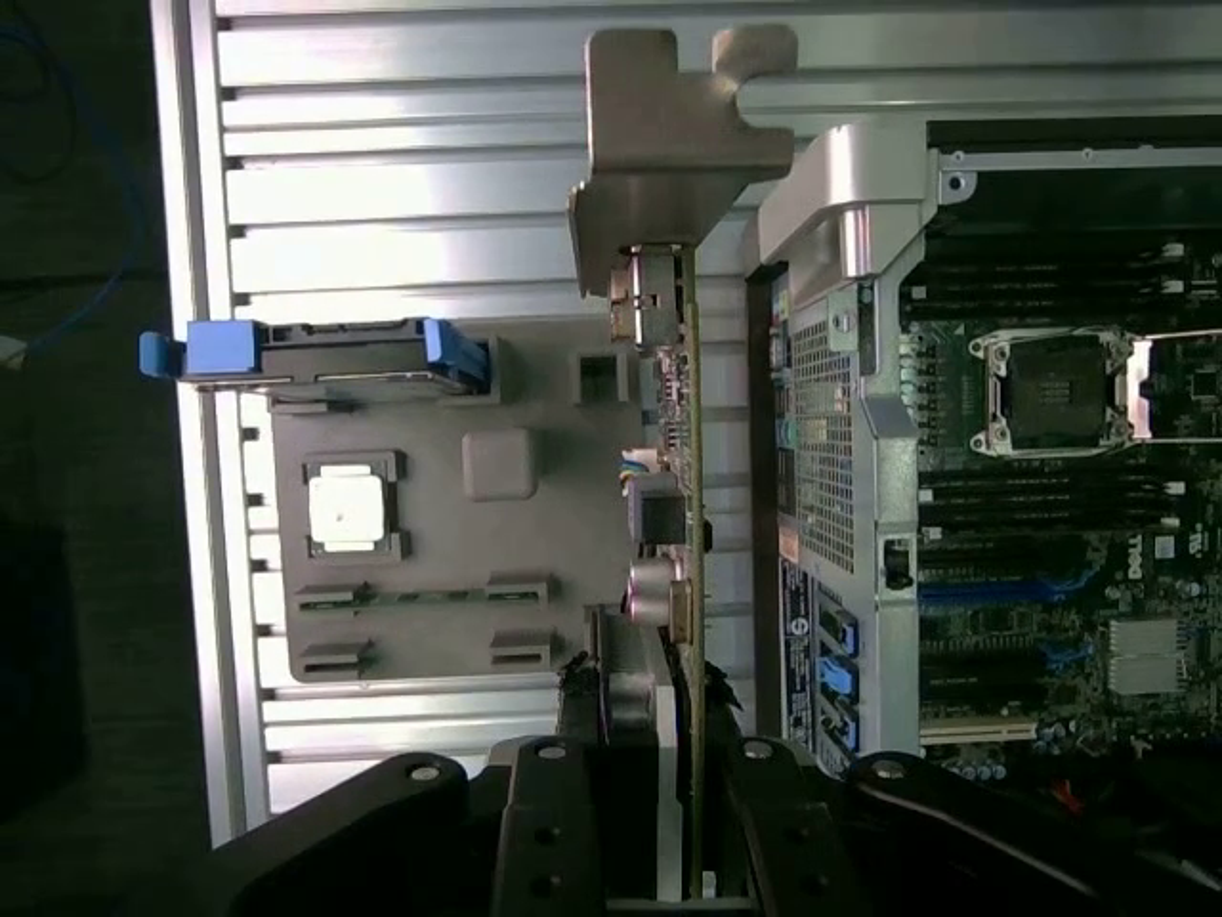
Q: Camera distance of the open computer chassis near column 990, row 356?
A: About 432 millimeters from the camera.
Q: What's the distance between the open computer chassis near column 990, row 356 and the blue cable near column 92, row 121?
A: Somewhere around 1463 millimeters.
